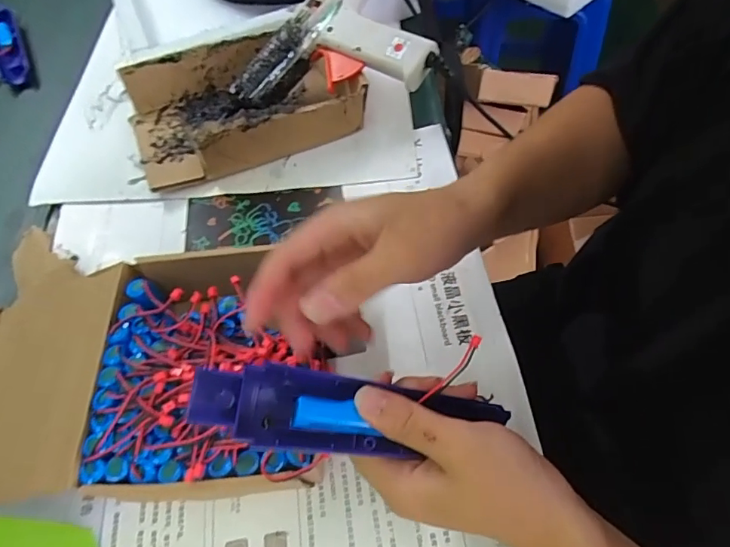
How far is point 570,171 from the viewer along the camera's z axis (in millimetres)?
318

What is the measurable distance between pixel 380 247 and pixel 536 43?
128.0cm

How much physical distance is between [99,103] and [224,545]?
44.8 cm

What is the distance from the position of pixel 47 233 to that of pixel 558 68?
134.2cm

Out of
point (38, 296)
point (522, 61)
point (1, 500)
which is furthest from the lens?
point (522, 61)

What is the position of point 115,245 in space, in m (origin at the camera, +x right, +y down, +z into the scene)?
(-0.218, -0.024, 0.452)

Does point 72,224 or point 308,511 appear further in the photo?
point 72,224

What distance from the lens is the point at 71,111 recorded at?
52.4cm

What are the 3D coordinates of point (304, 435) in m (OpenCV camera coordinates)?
(-0.028, 0.077, 0.238)

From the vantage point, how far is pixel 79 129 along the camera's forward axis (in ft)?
1.72

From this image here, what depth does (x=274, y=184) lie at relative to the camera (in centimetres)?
47.3

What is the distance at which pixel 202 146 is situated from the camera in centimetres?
44.0

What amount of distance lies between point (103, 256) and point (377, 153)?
10.40 inches

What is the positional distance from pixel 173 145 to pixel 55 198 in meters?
0.12

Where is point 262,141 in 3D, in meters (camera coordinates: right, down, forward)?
(-0.093, -0.121, 0.460)

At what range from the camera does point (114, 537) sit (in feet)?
1.08

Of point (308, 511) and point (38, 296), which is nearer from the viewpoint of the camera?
point (308, 511)

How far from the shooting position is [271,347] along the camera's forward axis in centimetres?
31.5

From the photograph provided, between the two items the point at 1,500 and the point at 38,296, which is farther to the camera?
the point at 38,296

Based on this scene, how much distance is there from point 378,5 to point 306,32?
0.14 meters

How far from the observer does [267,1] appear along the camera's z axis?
57.8cm

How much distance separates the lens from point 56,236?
45.5cm

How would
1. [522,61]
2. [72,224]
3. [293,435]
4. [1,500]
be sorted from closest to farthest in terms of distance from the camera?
[293,435] → [1,500] → [72,224] → [522,61]
